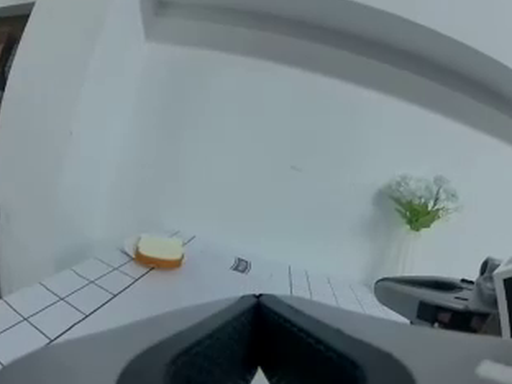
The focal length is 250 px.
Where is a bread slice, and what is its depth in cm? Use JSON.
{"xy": [163, 253], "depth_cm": 52.9}
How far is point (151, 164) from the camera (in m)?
0.747
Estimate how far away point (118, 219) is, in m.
0.763
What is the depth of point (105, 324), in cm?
28.4
